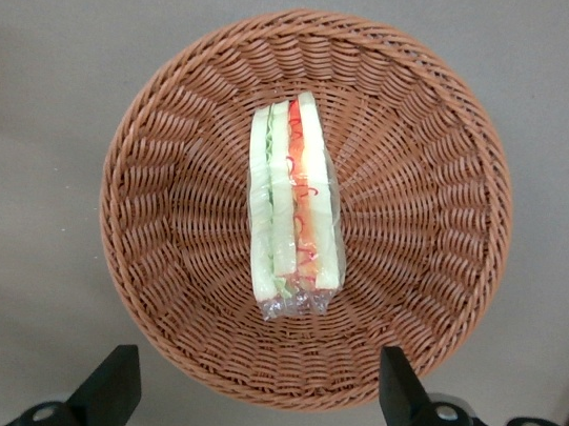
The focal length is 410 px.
In centimetres, what are the coordinates of the sandwich in a camera-aligned frame (x right, y down, z forward) whose origin is the gripper's fingertip point?
(1.3, -6.6, 7.5)
